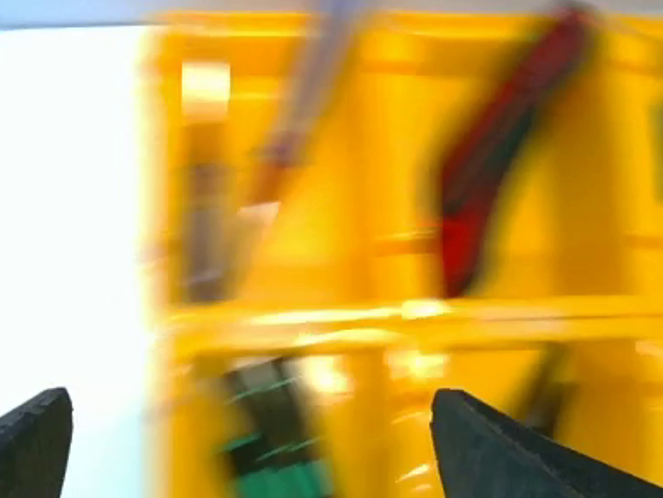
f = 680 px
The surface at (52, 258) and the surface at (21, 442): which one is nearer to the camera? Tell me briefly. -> Looks like the surface at (21, 442).
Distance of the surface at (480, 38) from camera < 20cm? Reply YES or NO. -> NO
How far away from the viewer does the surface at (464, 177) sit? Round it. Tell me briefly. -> It's about 39cm away.
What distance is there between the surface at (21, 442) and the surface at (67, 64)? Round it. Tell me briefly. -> The distance is about 33cm.
